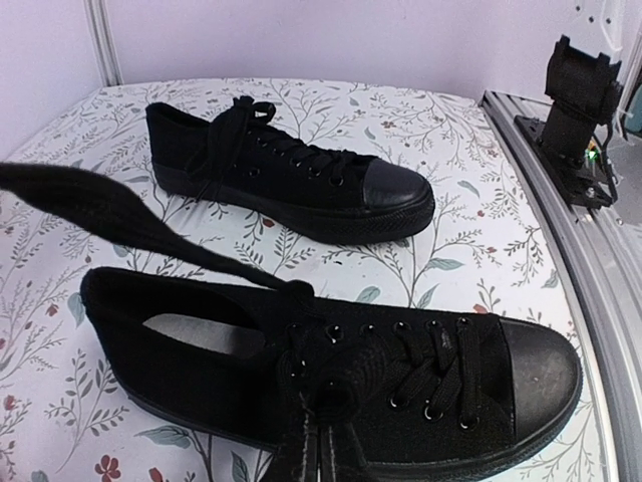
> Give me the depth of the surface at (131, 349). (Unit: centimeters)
13.2 cm from the camera.
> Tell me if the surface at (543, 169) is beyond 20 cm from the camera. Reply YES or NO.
YES
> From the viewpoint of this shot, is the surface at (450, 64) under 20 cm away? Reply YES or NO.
NO
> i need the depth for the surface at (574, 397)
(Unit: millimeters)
The surface at (574, 397) sits about 118 mm away.
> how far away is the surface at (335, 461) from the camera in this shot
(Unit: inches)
2.4 in from the camera.
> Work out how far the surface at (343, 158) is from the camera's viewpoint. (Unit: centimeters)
That's 24.0 cm.
